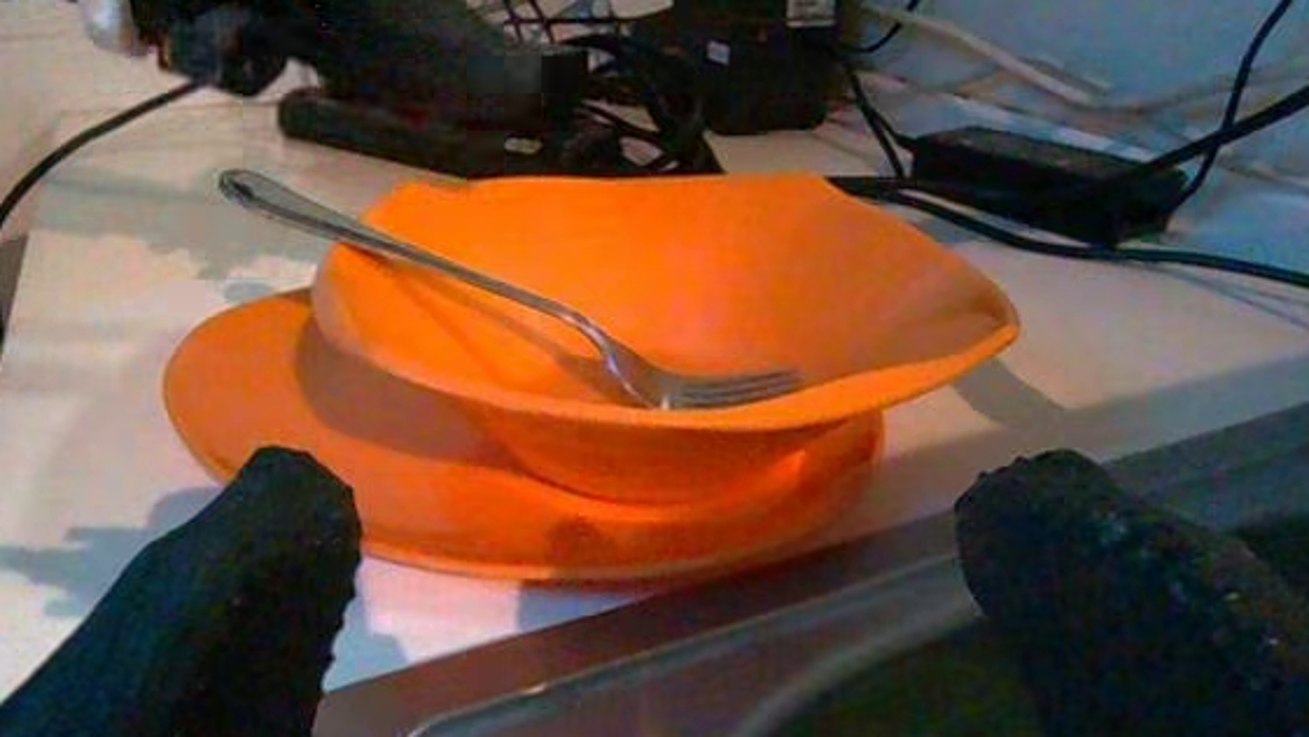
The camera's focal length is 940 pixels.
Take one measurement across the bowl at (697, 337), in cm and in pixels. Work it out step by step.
Physical size: about 15.8 cm
Opposite edges: (332, 342), (1016, 334)
Apparent size = sqrt((1016 - 332)^2 + (342 - 334)^2) = 684 px
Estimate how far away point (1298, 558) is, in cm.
28.2
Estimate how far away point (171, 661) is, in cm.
6.5
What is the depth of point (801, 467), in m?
0.272
